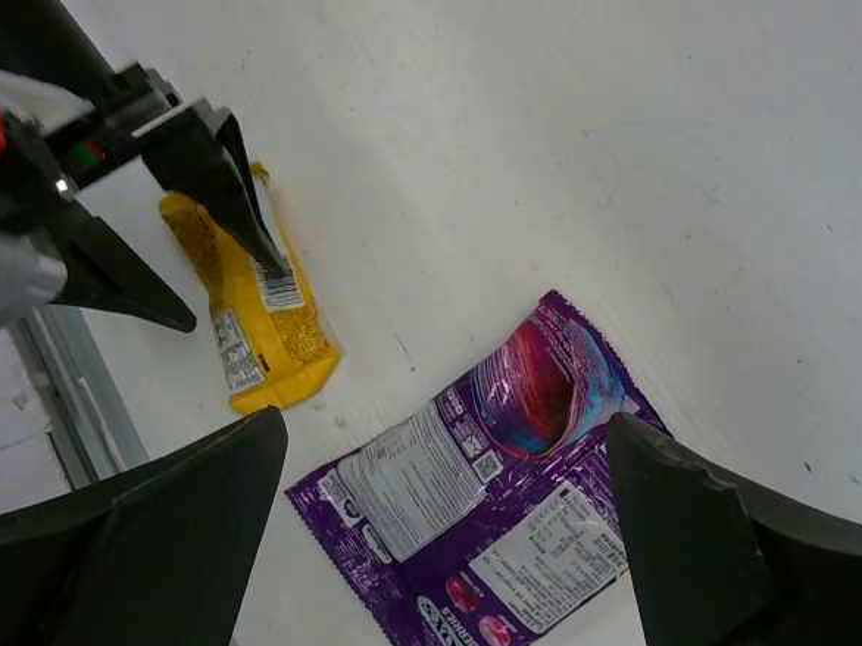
remaining TCP advance to the purple chip bag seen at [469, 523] (centimeters) = 2.7
hand lateral shift for the purple chip bag (centimeters) = 0.7 right
the yellow packet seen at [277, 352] separation from fingertips (centimeters) = 18.0
